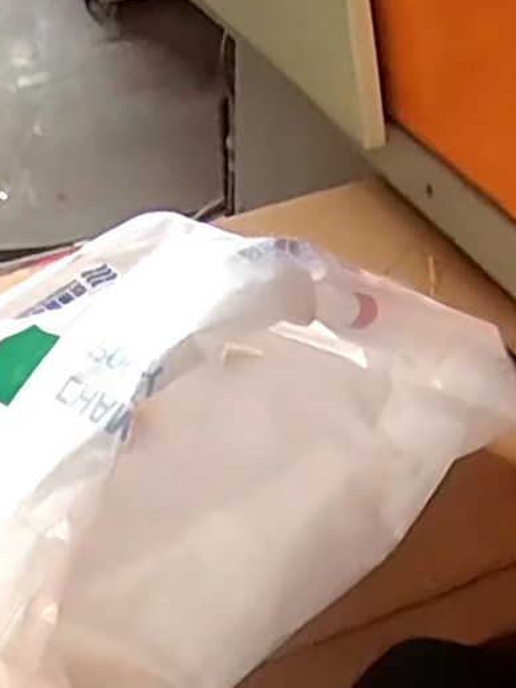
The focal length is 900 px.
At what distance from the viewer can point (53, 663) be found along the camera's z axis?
473mm

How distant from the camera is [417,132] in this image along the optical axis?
1081 mm

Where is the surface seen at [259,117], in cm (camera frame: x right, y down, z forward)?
(-0.1, -44.3, 177.9)

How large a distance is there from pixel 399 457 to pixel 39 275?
1.281ft

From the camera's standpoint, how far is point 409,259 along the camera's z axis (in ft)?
3.699

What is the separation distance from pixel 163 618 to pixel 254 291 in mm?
248

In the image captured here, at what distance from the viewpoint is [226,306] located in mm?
525

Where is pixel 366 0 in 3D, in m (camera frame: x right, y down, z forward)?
(0.102, -0.329, 0.882)

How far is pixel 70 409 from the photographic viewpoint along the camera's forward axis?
19.16 inches

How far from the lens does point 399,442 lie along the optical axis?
0.779m

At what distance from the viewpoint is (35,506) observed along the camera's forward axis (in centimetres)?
46.6

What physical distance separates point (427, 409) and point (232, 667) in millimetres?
315

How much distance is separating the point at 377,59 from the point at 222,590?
0.595 m

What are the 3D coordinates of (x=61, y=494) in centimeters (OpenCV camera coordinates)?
(-10.2, 7.8, 45.8)

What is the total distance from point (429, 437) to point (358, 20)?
1.393 feet

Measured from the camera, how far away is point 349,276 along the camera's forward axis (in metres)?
0.610

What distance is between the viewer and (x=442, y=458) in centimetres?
75.2
